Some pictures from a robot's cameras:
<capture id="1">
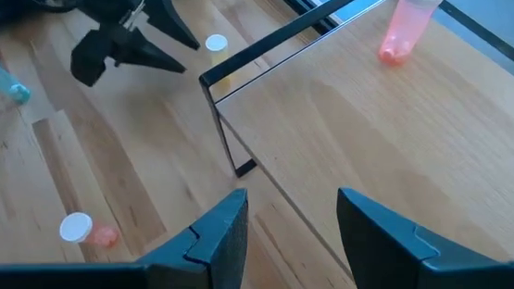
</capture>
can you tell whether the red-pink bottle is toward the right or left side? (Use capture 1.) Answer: right
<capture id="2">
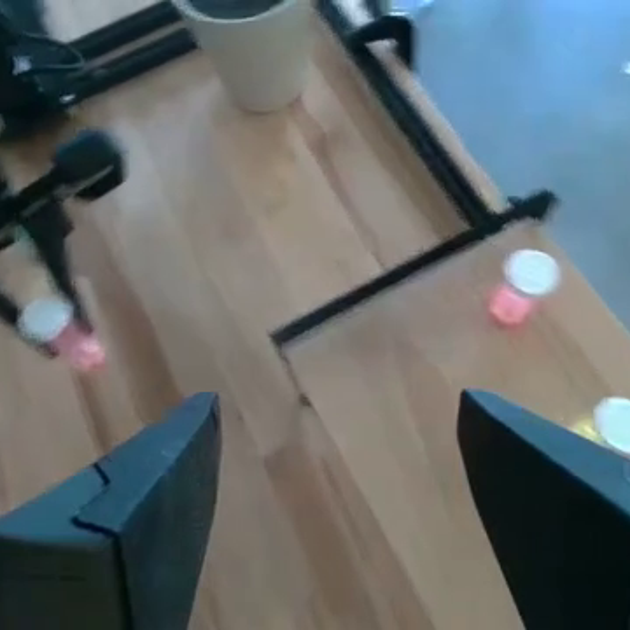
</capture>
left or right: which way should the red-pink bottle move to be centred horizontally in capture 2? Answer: left
